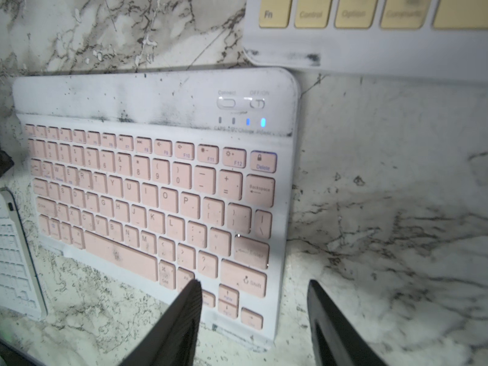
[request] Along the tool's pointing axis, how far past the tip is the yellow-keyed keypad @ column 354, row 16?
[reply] 0.040 metres or so.
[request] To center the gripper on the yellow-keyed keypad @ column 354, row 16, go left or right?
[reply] Confirmed: right.
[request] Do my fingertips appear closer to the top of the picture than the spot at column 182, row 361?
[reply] Yes.
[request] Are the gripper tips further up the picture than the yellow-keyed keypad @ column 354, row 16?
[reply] No.
